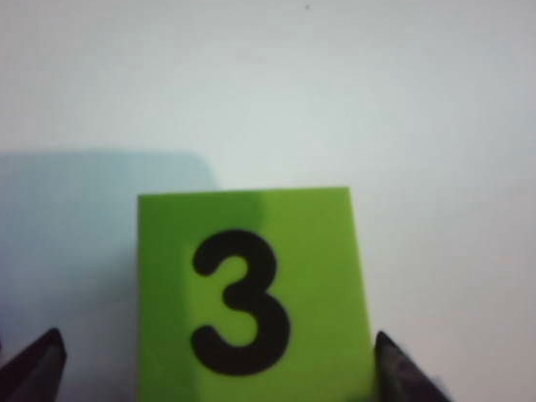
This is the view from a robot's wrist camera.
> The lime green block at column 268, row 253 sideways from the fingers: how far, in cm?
right by 1.1 cm
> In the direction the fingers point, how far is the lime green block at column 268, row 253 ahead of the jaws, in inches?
0.4 in
